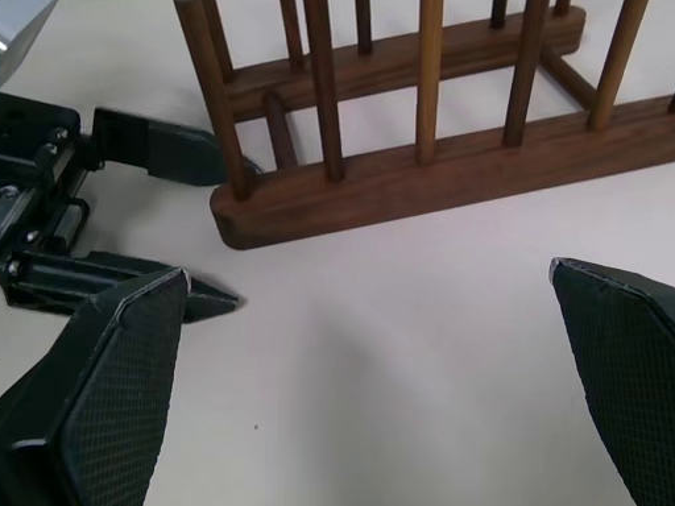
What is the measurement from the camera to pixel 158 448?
3.25 inches

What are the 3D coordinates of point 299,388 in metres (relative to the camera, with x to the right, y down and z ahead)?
(-0.012, 0.044, 0.171)

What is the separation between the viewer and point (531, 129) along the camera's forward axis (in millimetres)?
212

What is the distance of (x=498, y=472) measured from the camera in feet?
0.471

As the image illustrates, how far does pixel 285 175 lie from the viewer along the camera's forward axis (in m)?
0.207

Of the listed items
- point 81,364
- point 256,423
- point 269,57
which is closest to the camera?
point 81,364

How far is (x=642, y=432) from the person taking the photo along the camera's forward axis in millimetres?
75

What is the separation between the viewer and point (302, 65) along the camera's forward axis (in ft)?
0.890

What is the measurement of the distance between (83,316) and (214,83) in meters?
0.111

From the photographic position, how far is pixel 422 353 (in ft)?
0.572

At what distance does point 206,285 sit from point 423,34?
115 millimetres

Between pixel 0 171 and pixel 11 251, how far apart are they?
28 mm

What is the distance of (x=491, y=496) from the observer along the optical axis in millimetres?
140

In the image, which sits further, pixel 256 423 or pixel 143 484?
pixel 256 423

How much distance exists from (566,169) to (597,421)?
0.149 m

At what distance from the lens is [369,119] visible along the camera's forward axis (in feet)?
0.885

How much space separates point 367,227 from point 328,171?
1.24 inches

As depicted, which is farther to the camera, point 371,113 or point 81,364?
point 371,113

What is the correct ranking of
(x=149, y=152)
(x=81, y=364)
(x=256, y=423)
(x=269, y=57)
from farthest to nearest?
(x=269, y=57) → (x=149, y=152) → (x=256, y=423) → (x=81, y=364)

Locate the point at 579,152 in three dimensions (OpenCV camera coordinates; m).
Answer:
(0.097, -0.040, 0.210)

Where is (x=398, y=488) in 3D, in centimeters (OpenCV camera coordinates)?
(1.7, 6.6, 14.7)

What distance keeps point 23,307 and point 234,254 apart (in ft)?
0.261

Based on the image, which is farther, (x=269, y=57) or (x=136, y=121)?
(x=269, y=57)
